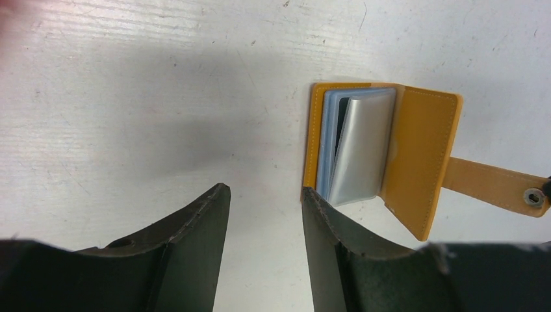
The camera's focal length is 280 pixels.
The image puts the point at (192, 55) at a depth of 173 millimeters.
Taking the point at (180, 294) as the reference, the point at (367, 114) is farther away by 146 millimeters.
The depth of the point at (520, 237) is 456 millimeters.
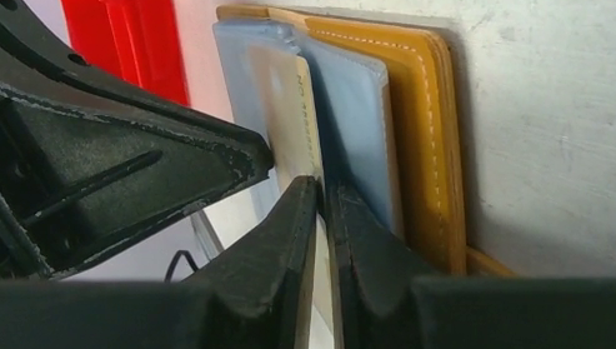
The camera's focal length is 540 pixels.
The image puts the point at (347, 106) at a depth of 122 millimeters.
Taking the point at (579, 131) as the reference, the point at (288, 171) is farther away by 108 millimeters.
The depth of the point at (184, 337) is 38 millimeters.
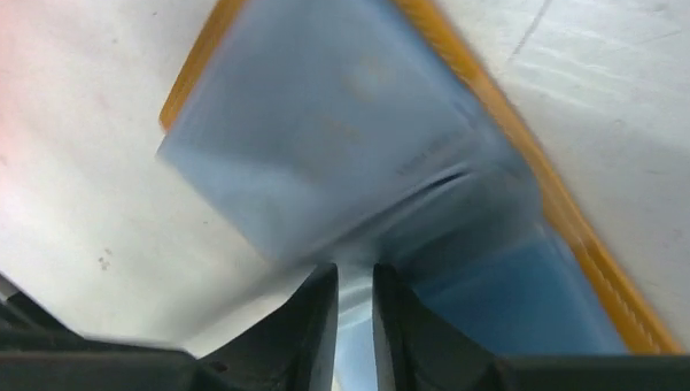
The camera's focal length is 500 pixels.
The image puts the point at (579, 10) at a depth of 92 millimeters.
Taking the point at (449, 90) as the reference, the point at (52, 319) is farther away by 265 millimeters.
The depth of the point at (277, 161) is 154 millimeters.
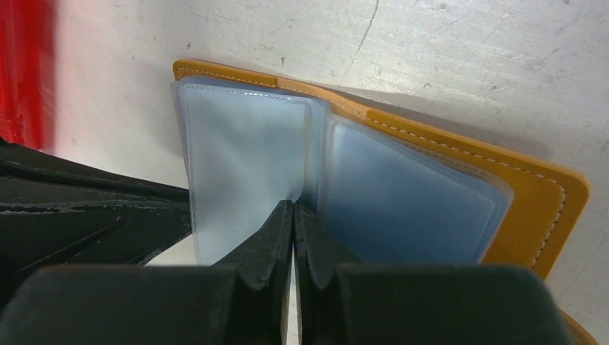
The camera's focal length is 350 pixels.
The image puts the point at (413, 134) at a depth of 107 millimeters.
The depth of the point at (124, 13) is 175 millimeters.
